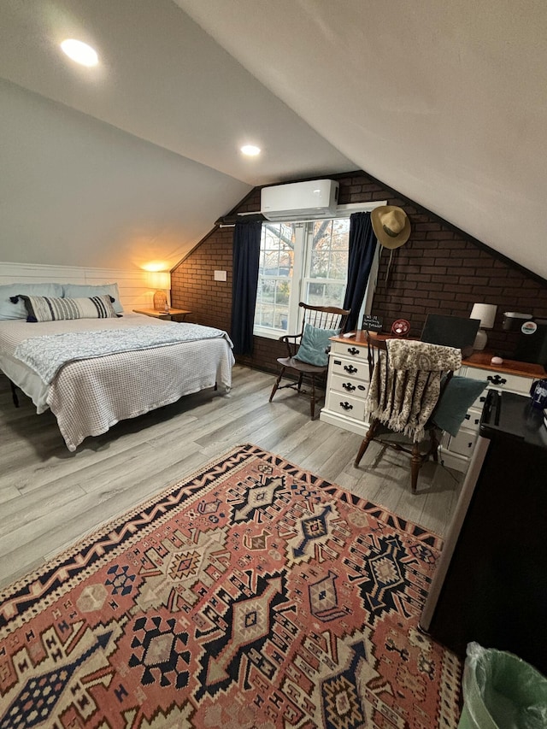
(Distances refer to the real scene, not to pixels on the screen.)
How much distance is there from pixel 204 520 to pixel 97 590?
0.54 metres

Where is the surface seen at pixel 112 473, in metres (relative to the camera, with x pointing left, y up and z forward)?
(1.07, -0.73, 2.00)

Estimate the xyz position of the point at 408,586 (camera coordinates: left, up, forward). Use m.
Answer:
(-0.63, -1.03, 1.40)

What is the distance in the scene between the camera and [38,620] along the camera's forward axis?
1179mm

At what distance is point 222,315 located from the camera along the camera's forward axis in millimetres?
4492

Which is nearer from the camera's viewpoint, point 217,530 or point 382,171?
point 217,530

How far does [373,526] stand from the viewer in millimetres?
1716

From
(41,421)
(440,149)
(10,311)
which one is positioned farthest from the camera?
(10,311)

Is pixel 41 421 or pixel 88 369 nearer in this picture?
pixel 88 369

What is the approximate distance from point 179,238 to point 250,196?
1.17m

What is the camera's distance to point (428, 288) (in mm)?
2730

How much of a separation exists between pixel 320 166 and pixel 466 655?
353 cm

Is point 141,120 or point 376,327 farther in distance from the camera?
point 376,327

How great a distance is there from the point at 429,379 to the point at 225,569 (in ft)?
4.94

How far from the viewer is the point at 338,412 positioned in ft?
9.27

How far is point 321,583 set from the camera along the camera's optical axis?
54.9 inches

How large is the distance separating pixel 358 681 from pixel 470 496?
77cm

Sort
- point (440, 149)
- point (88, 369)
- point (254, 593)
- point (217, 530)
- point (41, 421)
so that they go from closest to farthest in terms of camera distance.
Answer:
point (440, 149), point (254, 593), point (217, 530), point (88, 369), point (41, 421)

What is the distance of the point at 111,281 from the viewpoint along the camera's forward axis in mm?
4332

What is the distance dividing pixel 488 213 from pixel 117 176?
3.14 meters

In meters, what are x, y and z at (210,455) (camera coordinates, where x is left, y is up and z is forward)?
(0.47, -0.69, 2.26)

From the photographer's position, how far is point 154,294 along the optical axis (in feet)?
16.0

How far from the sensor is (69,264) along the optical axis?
3834mm
